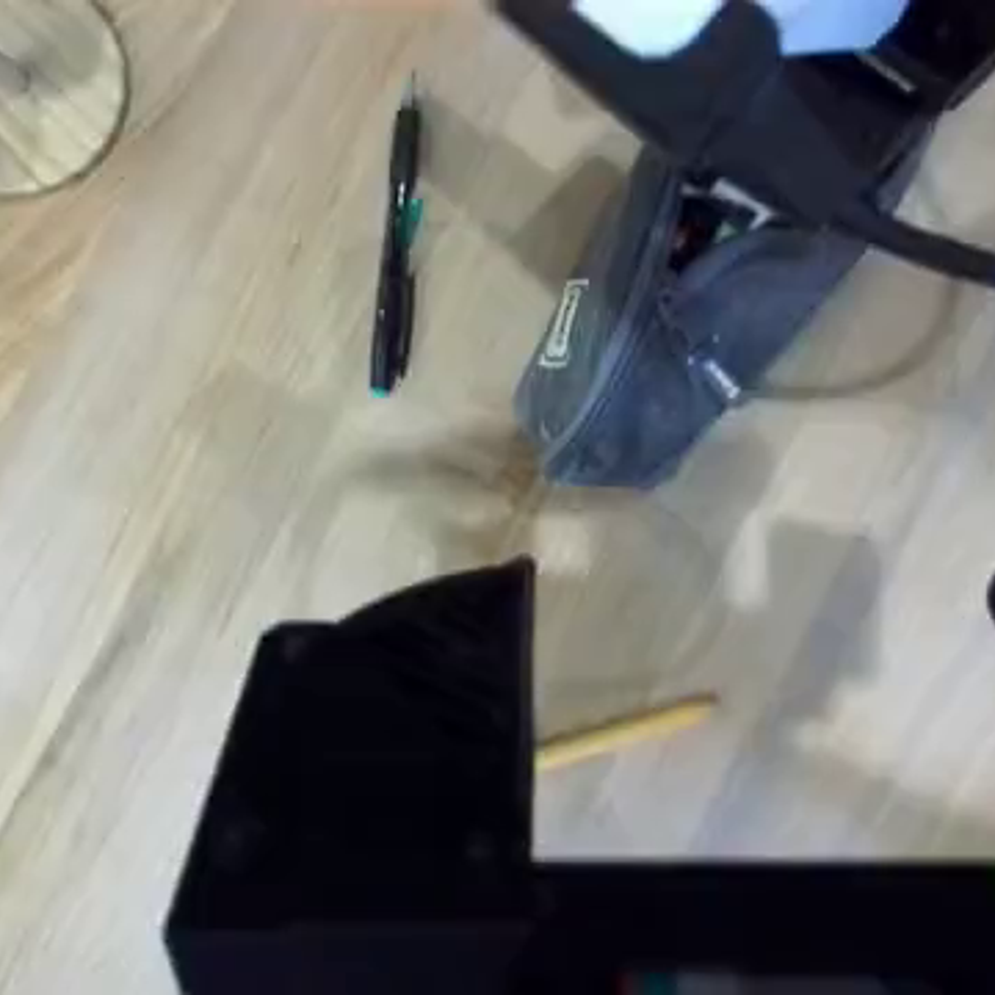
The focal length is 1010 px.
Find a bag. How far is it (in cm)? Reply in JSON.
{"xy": [670, 333], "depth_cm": 36.8}
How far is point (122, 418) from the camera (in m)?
0.459
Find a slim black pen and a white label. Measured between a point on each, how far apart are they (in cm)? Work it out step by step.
Slim black pen: at (393, 316), depth ≈ 44.9 cm
White label: at (559, 344), depth ≈ 41.2 cm
Offset across the image ≈ 7.5 cm
Depth offset = 44.9 − 41.2 = 3.7 cm
Straight-line distance = √(offset across the image² + depth offset²) = √(7.5² + 3.7²) = 8.4 cm
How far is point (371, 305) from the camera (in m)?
0.457
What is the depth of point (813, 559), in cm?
44.7
